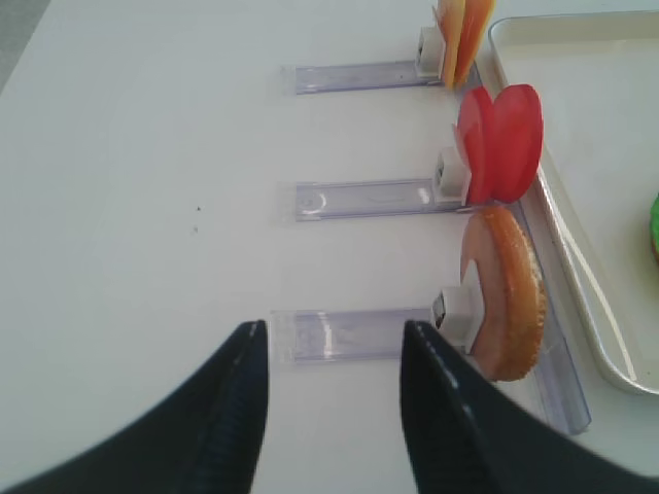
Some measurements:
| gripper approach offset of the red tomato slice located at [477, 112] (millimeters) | 237 |
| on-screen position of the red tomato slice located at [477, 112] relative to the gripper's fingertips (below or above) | above |
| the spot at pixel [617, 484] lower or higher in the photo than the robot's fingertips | lower |
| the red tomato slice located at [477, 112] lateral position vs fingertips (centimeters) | right by 9.9 |
